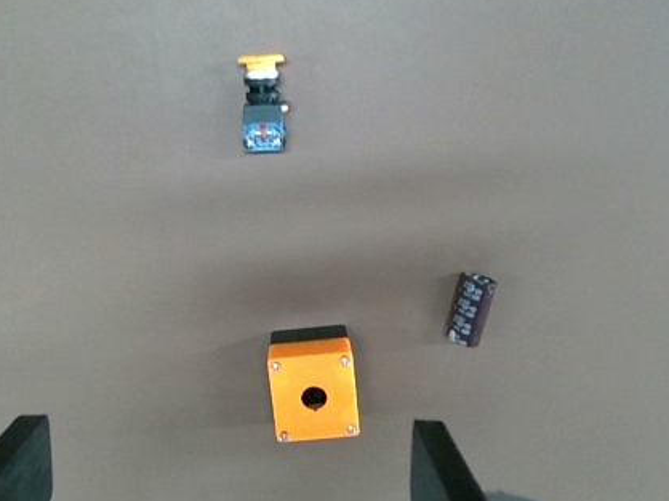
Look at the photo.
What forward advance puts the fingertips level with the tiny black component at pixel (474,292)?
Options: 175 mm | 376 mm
376 mm
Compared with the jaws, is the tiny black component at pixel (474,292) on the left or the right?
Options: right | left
right
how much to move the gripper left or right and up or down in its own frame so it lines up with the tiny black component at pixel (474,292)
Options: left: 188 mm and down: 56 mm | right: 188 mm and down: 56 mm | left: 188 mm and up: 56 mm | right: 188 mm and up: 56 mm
right: 188 mm and down: 56 mm
